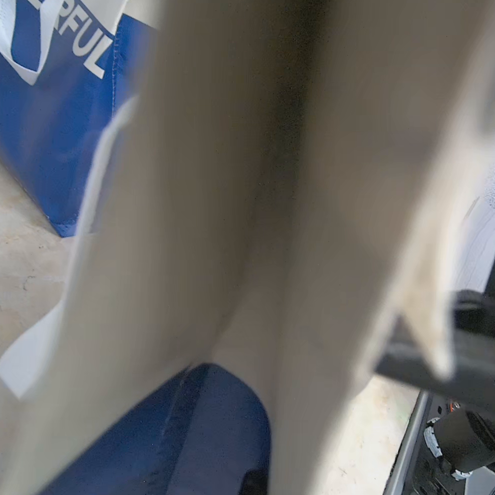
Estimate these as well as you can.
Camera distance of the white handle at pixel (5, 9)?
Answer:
0.26 m
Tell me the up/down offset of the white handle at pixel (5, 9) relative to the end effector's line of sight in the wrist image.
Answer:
0.15 m up
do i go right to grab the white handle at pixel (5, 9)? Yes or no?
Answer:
no
